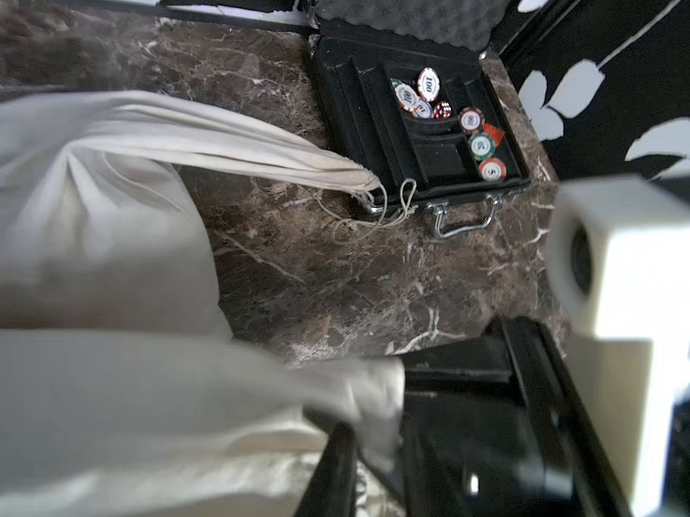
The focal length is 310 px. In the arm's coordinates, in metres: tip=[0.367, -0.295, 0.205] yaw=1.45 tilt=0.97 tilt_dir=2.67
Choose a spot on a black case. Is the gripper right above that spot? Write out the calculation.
Black case: at (406, 147)
Where the gripper would land: (273, 416)
Gap right in the picture ≈ 0.114 m
Gap up in the picture ≈ 0.278 m
Picture right, in the arm's axes = (cos(yaw), sin(yaw)) = (cos(1.45), sin(1.45)) = (0.121, 0.993)
Picture up, in the arm's axes = (-sin(yaw), cos(yaw)) = (-0.993, 0.121)
Move = gap right × picture right + gap up × picture up = 0.114 × (0.121, 0.993) + 0.278 × (-0.993, 0.121) = (-0.262, 0.147) m
Target = tip + move = (0.367, -0.295) + (-0.262, 0.147) = (0.105, -0.148) m
Distance to move = √((-0.262)² + 0.147²) = 0.300 m
Lined up (within 0.02 m)? 0.300 ≥ 0.02, so no
